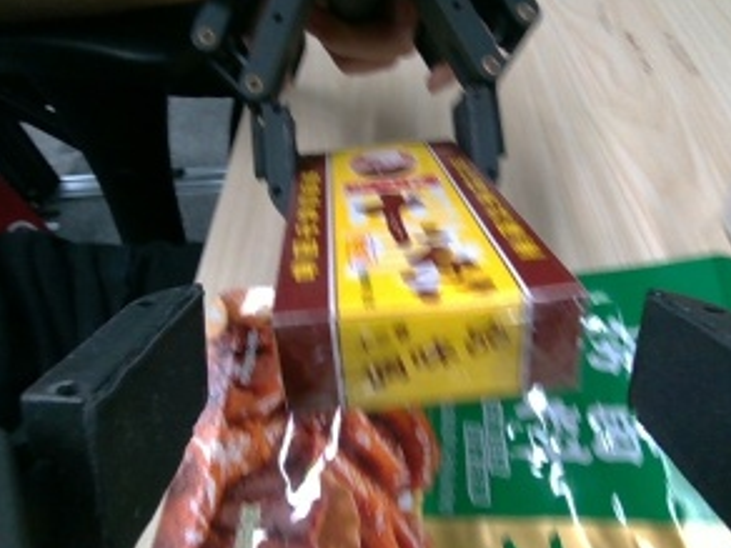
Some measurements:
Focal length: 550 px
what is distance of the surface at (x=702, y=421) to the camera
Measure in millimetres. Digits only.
77
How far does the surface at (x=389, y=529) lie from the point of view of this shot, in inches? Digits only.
7.0
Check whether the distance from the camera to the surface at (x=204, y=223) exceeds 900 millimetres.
Yes.
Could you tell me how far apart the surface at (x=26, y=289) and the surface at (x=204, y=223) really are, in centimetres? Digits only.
95.8
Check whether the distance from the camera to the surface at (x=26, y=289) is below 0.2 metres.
No.
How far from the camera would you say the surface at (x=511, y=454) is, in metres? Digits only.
0.189
